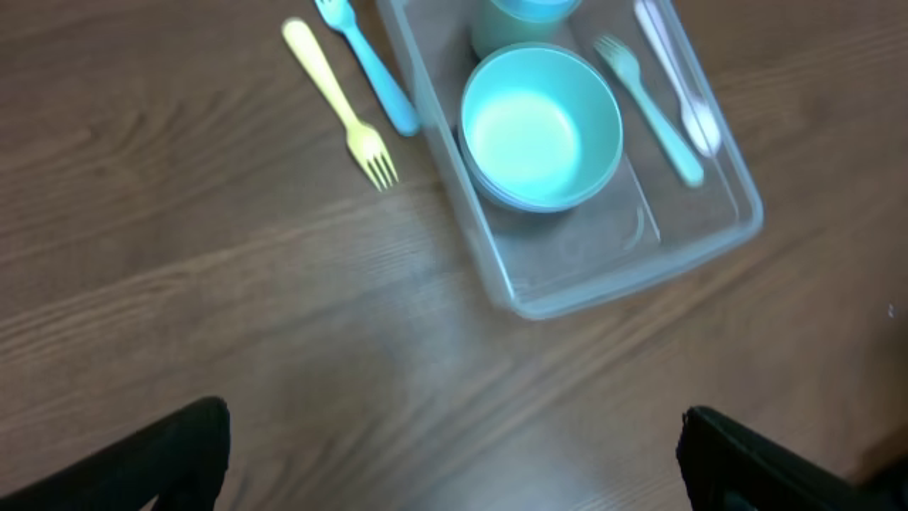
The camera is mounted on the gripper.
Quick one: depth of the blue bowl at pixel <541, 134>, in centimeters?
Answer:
37.5cm
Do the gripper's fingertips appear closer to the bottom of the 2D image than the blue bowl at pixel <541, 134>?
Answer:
Yes
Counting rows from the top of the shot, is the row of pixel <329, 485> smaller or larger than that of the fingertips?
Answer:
Larger
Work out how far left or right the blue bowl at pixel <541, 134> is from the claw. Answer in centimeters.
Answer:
Right 7.0cm
